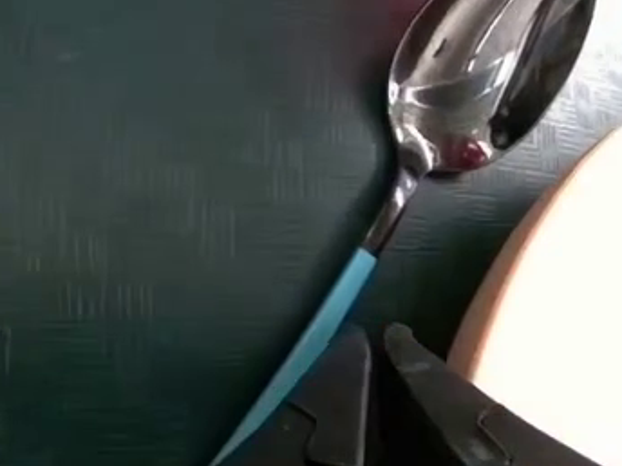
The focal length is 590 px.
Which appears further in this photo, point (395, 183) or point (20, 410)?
point (395, 183)

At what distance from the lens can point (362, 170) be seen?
140 mm

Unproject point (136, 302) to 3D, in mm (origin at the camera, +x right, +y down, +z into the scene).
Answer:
(-34, 14, 116)

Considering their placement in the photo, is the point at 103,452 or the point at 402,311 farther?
the point at 402,311

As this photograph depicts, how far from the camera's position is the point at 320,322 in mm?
129

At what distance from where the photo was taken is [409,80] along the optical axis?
142mm

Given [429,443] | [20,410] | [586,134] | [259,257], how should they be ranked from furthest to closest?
[586,134] > [259,257] > [20,410] > [429,443]

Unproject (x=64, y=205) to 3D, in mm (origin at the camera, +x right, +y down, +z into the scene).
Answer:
(-47, -5, 115)

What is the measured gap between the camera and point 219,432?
0.387 ft

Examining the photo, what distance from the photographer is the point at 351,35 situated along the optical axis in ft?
0.475

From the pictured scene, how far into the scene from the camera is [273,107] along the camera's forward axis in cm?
13.4

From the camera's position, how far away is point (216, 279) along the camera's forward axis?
12.3 centimetres

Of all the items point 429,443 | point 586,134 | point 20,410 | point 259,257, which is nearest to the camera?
point 429,443

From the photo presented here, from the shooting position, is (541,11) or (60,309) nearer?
(60,309)

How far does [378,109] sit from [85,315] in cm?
8.1

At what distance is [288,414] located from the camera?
0.071 meters

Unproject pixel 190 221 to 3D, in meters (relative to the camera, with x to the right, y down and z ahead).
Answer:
(-0.025, -0.002, 0.123)

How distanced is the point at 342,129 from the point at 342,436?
0.088 m

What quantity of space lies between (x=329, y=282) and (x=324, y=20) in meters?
0.062

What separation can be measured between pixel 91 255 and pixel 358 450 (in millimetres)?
72

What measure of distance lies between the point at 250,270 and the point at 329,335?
0.023 m

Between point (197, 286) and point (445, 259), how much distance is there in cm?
6.2

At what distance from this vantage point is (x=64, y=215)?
114 millimetres
